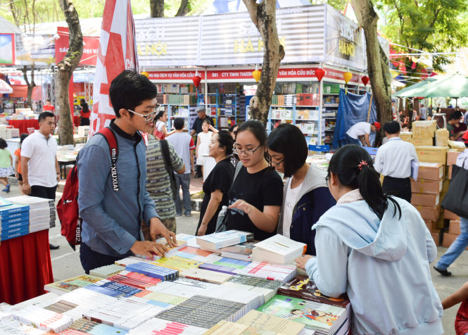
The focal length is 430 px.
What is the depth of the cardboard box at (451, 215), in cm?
679.7
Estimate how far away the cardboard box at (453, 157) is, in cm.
693.4
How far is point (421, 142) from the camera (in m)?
7.45
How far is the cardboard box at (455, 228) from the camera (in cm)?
646.9
